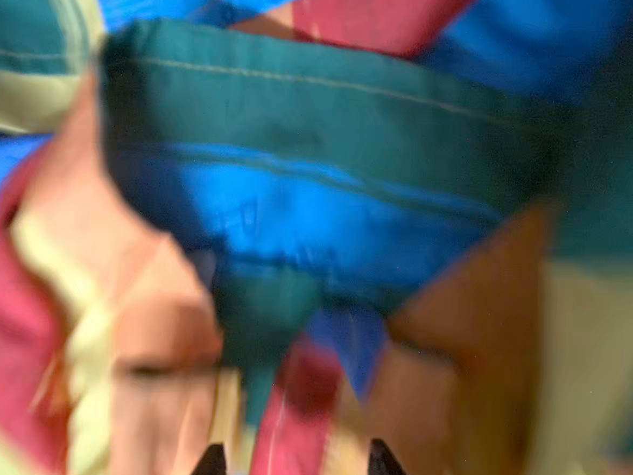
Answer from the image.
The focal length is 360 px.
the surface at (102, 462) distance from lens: 10.5 centimetres
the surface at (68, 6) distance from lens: 11.9 centimetres
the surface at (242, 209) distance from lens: 11.3 centimetres
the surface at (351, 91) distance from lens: 11.2 centimetres
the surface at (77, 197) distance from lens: 9.7 centimetres
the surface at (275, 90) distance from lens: 11.3 centimetres
